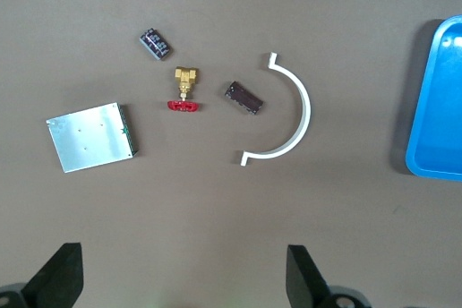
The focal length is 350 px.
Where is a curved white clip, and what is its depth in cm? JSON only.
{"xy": [305, 117], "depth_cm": 58.4}
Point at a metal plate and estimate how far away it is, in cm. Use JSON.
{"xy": [90, 138], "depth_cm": 59.5}
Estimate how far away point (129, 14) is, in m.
0.584
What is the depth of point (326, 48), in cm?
57.9
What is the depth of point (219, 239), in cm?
66.3
